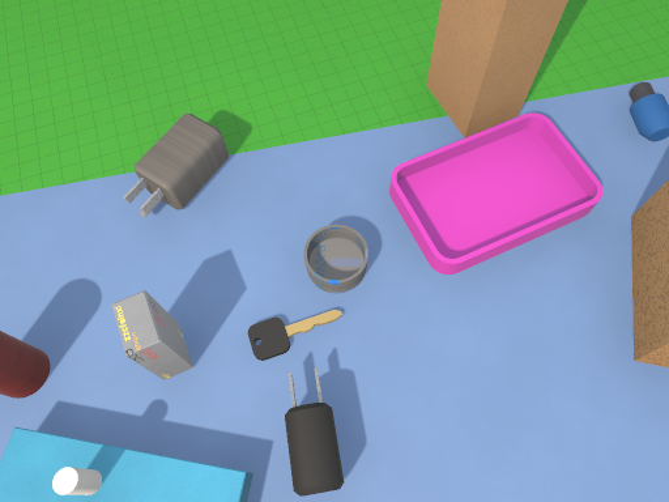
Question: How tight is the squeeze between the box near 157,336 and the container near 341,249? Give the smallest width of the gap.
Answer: about 74 mm

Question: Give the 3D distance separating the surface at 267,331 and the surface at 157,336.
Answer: about 64 mm

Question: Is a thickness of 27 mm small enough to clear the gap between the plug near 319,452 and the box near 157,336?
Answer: yes

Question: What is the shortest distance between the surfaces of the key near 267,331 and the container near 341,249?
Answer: about 10 mm

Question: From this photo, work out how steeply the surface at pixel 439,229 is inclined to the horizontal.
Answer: about 0°

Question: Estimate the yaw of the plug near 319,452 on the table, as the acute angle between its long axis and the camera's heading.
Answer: about 6°

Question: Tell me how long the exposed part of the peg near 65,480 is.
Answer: about 22 mm

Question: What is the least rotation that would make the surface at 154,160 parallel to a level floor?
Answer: about 1°

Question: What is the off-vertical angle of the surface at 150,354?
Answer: about 0°

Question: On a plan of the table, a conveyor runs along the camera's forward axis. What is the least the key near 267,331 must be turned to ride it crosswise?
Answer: about 19°

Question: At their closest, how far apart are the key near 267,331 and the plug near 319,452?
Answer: about 16 mm

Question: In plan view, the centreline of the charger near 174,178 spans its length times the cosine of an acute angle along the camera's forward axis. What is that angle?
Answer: about 38°

